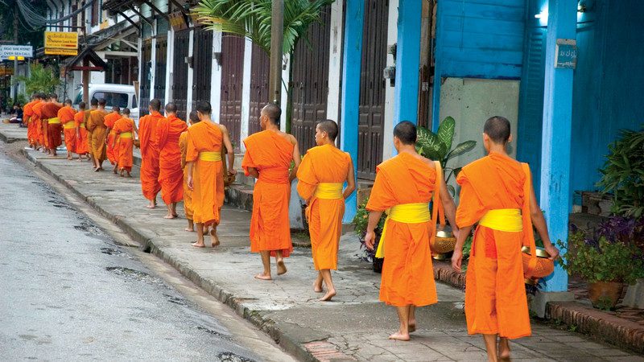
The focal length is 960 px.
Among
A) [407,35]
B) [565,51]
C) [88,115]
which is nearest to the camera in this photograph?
[565,51]

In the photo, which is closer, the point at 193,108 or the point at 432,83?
the point at 432,83

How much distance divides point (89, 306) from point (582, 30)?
7364mm

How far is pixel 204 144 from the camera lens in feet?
38.3

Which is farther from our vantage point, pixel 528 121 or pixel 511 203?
pixel 528 121

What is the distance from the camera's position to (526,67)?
42.9ft

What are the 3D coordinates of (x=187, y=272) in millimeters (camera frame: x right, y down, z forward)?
(-1451, 983, 10336)

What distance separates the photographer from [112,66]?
41.5m

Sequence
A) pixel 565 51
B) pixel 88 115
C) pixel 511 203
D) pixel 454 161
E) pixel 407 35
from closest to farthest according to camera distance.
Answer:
pixel 511 203, pixel 565 51, pixel 407 35, pixel 454 161, pixel 88 115

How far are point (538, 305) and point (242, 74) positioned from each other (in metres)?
14.0

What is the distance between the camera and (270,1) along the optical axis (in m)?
13.3

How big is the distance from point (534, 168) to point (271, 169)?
4.68 m

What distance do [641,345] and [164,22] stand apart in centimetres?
2350

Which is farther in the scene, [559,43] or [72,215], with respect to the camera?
[72,215]

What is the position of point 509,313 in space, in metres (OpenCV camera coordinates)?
(1.20, 0.85, 6.18)

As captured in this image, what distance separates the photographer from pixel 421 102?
12930mm

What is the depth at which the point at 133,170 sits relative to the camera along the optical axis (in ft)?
79.5

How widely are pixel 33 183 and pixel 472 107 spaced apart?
9.31 meters

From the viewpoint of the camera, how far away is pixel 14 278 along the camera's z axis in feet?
27.3

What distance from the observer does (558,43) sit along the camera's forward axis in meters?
7.84

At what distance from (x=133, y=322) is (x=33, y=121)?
2297 centimetres

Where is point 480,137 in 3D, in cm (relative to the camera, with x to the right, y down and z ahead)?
(215, -59, 1299)

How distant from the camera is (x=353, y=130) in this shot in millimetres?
12398
